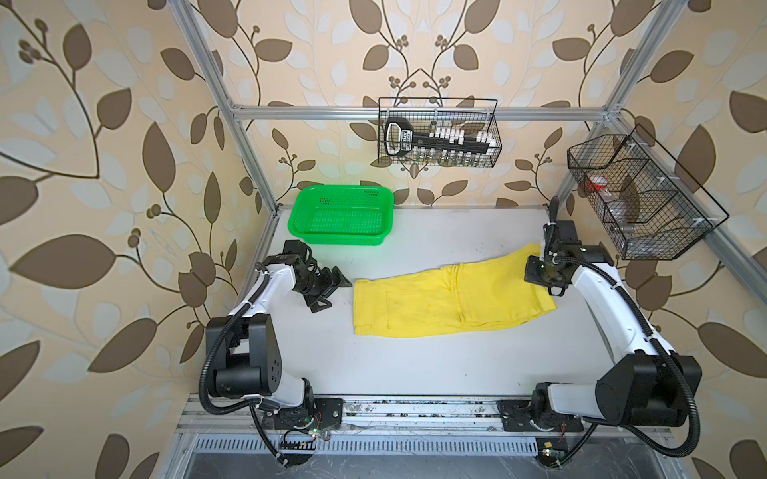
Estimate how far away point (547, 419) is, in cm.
68.6
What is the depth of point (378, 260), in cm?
107.1
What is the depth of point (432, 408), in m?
0.773
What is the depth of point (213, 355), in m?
0.401
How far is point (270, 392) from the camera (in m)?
0.450
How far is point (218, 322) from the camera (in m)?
0.454
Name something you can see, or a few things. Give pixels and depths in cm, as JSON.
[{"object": "green plastic basket", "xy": [322, 214], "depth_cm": 120.5}]
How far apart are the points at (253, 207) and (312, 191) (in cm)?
24.0
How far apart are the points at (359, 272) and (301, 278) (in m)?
0.395
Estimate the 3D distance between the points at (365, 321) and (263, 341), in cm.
48.4
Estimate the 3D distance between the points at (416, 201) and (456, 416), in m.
0.788
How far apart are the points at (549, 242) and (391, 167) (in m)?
0.636
